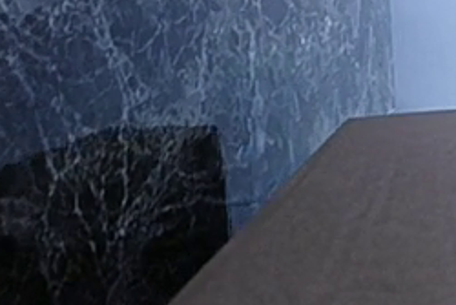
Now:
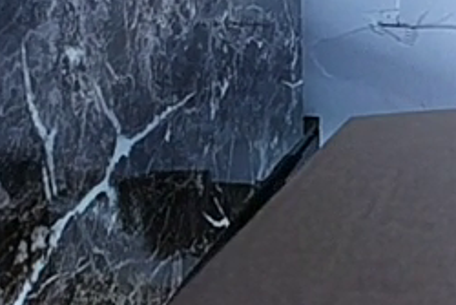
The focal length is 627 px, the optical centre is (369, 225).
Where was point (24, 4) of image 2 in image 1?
out of view
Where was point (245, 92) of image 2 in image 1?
out of view
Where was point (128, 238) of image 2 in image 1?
out of view
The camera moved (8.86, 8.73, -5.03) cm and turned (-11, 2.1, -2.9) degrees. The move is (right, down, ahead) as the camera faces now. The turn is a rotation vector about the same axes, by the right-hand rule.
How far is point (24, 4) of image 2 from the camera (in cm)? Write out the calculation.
Match in image 1: out of view, so can't triangulate
Estimated depth ≈ 21.8 cm
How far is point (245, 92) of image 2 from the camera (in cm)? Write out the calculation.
Match in image 1: out of view, so can't triangulate
Estimated depth ≈ 51.4 cm
